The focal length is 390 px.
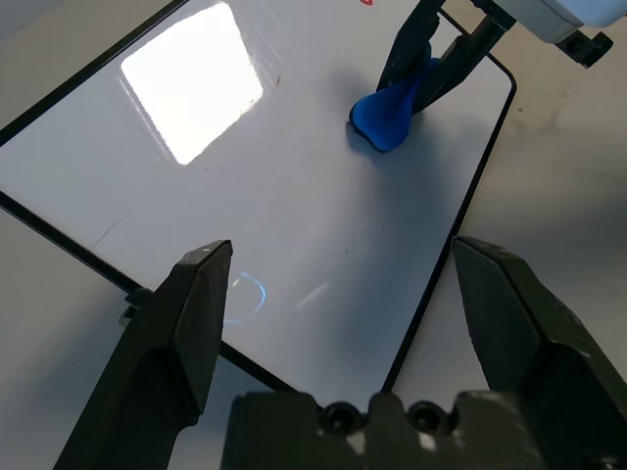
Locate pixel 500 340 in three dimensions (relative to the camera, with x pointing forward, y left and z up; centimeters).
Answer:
(9.3, -4.5, -2.5)

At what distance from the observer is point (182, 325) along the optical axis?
0.248ft

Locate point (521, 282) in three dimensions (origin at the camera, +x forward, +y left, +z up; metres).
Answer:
(0.091, -0.049, -0.011)

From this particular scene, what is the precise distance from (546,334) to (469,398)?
0.026 meters

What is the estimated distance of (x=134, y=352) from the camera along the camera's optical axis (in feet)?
0.225

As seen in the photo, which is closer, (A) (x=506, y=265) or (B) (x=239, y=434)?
(B) (x=239, y=434)

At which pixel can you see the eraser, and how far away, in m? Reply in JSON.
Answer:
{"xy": [390, 115], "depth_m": 0.234}

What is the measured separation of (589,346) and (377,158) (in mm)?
178

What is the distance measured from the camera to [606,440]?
0.065 metres

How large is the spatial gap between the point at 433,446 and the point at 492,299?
5.3 cm

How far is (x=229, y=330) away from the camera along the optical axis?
0.179m

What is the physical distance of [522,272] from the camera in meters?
0.093

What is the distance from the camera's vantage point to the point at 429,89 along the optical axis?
22.7 cm

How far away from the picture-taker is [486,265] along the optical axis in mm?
101

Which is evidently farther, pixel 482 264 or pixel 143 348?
pixel 482 264

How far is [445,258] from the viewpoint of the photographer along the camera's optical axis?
0.233 meters

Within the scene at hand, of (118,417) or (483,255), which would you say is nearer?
(118,417)
